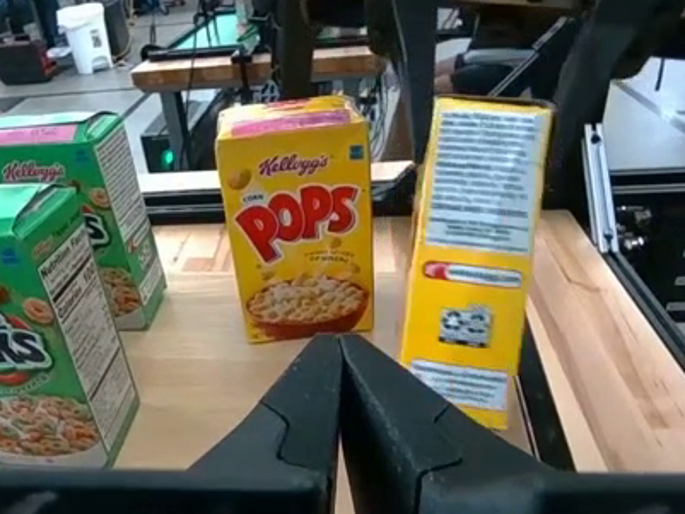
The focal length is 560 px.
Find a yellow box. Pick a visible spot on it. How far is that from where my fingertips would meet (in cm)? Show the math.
Where the fingertips would meet: at (344, 360), depth ~ 11.0 cm
Yellow box: at (291, 142), depth ~ 24.3 cm
Ahead = object depth - fingertip depth = 24.3 - 11.0 = 13.3 cm
Right of the fingertips ~ -1.1 cm
Down from the fingertips ~ -7.2 cm
Straight-line distance = sqrt(ahead**2 + right**2 + down**2) = sqrt(13.3**2 + (-1.1)**2 + (-7.2)**2) = 15.2 cm
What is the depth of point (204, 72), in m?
1.720
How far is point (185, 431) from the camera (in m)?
0.257
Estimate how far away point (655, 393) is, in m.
0.429
